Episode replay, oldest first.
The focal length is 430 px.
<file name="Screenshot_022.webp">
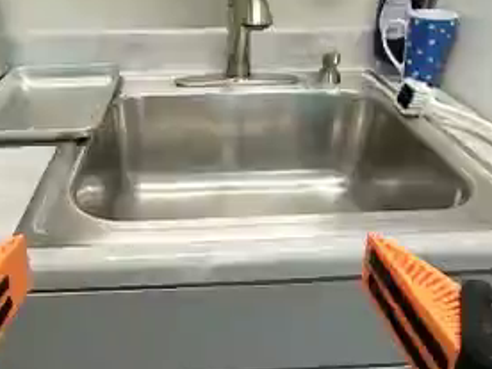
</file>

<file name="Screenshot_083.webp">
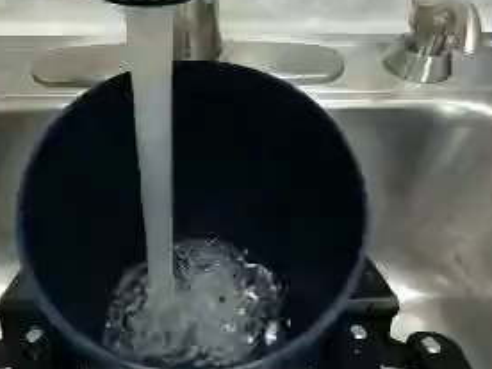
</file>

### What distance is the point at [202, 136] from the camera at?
about 144 millimetres

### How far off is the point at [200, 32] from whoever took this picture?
about 289 millimetres

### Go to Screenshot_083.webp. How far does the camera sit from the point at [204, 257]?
about 177 millimetres

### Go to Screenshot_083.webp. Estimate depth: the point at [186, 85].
about 131 millimetres

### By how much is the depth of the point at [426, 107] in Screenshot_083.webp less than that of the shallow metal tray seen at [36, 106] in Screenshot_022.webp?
357 millimetres

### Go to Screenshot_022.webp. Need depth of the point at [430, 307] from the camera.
about 142 millimetres

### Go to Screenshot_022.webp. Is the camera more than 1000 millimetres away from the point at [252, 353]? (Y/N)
N

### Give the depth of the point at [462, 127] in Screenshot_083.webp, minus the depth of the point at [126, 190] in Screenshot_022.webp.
-454 millimetres

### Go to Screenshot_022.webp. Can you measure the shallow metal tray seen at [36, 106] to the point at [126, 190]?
about 219 millimetres

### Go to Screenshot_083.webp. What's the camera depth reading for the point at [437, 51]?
about 323 millimetres

